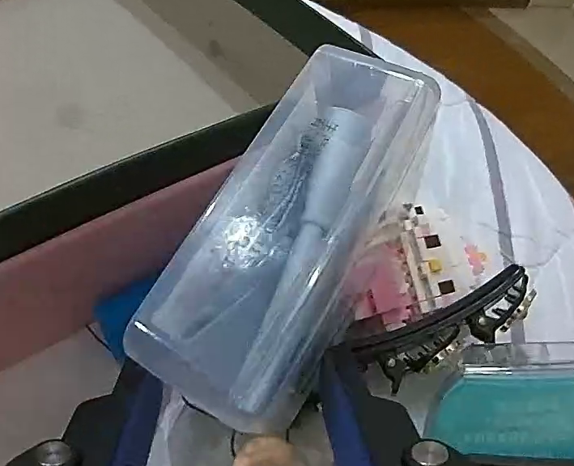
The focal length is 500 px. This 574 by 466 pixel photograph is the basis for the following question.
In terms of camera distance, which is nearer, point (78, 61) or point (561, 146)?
point (78, 61)

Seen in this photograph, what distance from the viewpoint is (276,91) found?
0.20 metres

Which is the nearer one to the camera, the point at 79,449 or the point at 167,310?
the point at 79,449

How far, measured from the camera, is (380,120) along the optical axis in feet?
0.38

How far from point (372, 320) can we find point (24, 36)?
0.22 meters

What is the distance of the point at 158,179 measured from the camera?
12.7 cm

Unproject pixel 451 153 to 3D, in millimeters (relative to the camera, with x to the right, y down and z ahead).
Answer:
(85, -40, 247)

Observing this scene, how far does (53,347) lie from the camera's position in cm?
14.2

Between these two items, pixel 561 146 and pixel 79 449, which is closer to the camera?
pixel 79 449

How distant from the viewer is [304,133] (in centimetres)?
11.8

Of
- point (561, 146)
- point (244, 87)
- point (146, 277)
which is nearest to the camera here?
point (146, 277)

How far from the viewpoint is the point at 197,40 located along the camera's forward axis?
0.739 feet

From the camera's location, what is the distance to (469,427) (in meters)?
0.12

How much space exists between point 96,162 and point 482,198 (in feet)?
0.58

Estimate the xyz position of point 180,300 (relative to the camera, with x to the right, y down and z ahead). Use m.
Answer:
(-0.023, 0.015, 0.105)

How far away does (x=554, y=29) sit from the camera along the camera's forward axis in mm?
2574

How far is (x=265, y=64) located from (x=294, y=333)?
0.13m

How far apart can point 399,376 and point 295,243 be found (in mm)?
69

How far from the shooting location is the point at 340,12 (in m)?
1.81

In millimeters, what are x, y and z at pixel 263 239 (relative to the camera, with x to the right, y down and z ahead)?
(-5, 1, 109)

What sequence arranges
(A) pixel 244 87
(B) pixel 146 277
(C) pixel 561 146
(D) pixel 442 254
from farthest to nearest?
(C) pixel 561 146 > (A) pixel 244 87 > (D) pixel 442 254 > (B) pixel 146 277

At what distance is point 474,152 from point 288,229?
0.18 metres

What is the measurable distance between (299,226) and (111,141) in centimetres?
11.8
